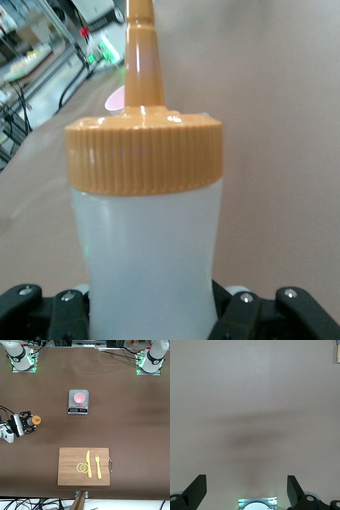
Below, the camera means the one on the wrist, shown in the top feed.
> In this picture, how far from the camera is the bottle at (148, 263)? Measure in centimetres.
8.3 centimetres
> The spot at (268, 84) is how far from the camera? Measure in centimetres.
46.6 centimetres
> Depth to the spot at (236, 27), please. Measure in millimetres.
694 millimetres
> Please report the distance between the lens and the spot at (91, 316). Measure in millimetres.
101 millimetres
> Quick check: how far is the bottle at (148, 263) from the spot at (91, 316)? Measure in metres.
0.038 metres
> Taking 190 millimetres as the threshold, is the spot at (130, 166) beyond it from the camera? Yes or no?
No
